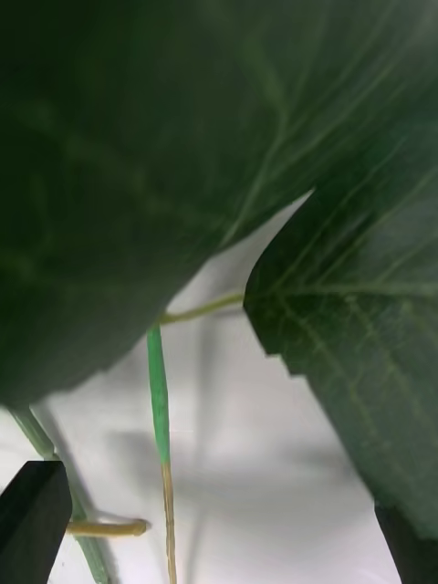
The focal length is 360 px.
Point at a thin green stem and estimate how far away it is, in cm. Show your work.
Pixel: (233, 298)
Edges: (157, 322), (243, 298)
Size in pixels = √((243 − 157)² + (322 − 298)²) = 89 px
Real size ≈ 2.6 cm
Depth = focal length × real size / size in pixels = 360 × 2.6 / 89 = 10.5 cm
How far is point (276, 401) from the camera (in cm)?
10.5
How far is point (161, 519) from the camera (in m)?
0.131
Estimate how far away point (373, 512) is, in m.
0.112
